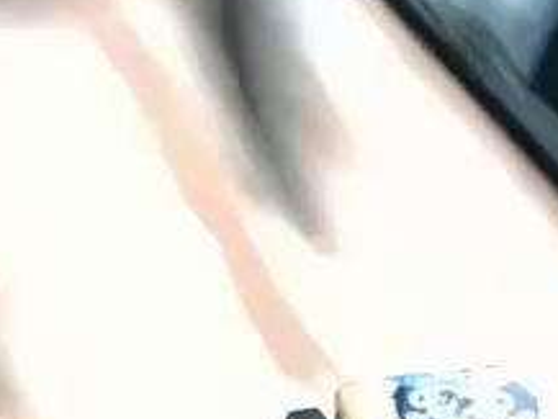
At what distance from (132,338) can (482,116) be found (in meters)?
0.304

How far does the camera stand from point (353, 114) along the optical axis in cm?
54.0

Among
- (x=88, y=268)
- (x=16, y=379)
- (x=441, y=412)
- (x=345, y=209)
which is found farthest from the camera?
(x=345, y=209)

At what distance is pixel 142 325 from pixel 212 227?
7.6cm

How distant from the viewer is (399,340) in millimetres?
405

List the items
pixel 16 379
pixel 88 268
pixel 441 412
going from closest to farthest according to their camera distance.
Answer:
pixel 441 412 → pixel 16 379 → pixel 88 268

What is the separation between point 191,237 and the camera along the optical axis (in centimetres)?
42.9

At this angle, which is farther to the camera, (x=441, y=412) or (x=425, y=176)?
(x=425, y=176)

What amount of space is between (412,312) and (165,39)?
0.255 m

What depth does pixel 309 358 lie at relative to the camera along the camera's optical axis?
38.6 centimetres

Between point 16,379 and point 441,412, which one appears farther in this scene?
point 16,379

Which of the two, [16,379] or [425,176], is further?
[425,176]

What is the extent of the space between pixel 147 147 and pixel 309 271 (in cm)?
12.0

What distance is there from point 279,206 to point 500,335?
0.137 metres

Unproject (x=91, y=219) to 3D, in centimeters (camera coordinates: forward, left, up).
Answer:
(42.5, 9.4, -0.6)

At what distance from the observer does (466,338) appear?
415mm

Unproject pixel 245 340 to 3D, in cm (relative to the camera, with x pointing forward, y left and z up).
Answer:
(38.7, 1.5, -6.2)

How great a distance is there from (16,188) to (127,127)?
79mm

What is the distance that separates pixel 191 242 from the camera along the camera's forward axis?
42.6 centimetres

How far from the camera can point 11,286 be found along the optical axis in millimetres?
384

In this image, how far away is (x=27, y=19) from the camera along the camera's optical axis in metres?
0.544

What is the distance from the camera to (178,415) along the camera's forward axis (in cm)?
35.0

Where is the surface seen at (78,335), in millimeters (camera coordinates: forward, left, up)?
(370, 89, -57)
